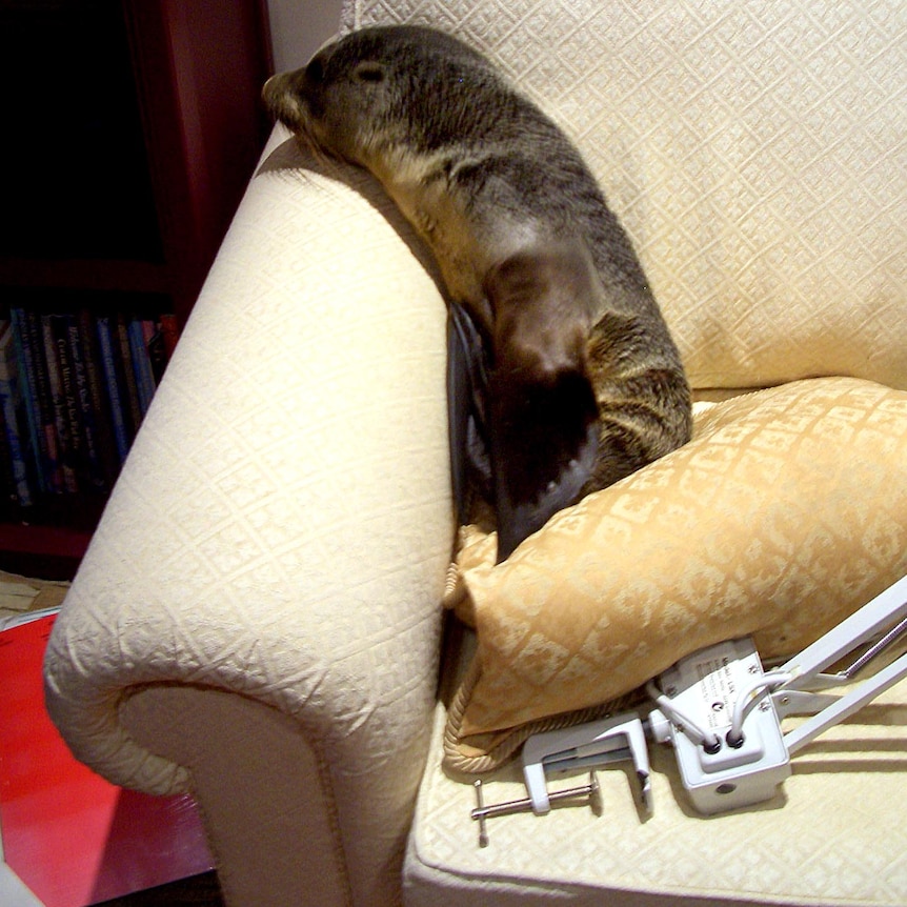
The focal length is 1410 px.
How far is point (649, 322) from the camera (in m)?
1.283
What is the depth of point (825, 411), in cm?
119.2
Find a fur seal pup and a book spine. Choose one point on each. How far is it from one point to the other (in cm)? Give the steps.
Fur seal pup: at (507, 258), depth: about 125.8 cm
Book spine: at (31, 396), depth: about 175.3 cm
Gap in the image plane: about 58.1 cm
Depth gap = 175.3 - 125.8 = 49.5 cm
Straight-line distance = sqrt(gap in the image plane^2 + depth gap^2) = sqrt(58.1^2 + 49.5^2) = 76.3 cm
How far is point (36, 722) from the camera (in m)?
1.522
